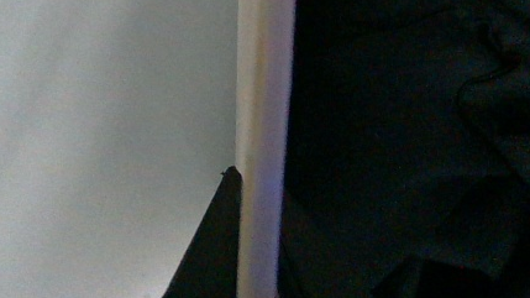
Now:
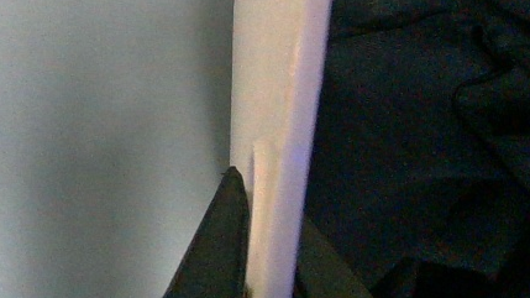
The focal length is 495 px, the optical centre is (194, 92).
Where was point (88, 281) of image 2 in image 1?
[151, 197]
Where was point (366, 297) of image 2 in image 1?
on the gripper
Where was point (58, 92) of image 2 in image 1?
[141, 31]
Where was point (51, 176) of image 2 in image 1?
[127, 103]
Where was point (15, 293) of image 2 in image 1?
[85, 202]
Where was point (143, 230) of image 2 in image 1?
[204, 157]
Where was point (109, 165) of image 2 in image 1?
[179, 98]
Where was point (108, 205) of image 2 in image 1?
[175, 133]
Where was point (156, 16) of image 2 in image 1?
out of view
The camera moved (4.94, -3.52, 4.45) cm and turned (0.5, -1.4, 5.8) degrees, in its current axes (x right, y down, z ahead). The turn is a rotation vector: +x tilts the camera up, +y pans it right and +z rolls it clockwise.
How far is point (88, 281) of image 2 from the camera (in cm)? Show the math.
Match in image 1: (151, 197)
Lens distortion: small
With the camera's turn undone = (151, 197) rotated by (-0.5, 1.4, -5.8) degrees = (174, 205)
Parallax in x = 174 - 88 = 86 px
Pixels from centre = 174 - 194 = -20 px
Depth = (focal length * move right - pixels from centre * move ahead) / parallax = (495 * 4.94 - (-20) * 4.45) / 86 = (2445.3 - (-89)) / 86 = 2534.3 / 86 = 29.5 cm
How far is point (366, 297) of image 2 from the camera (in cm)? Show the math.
Match in image 1: it moves with the camera, so can't triangulate
Estimated depth ~ 6.8 cm
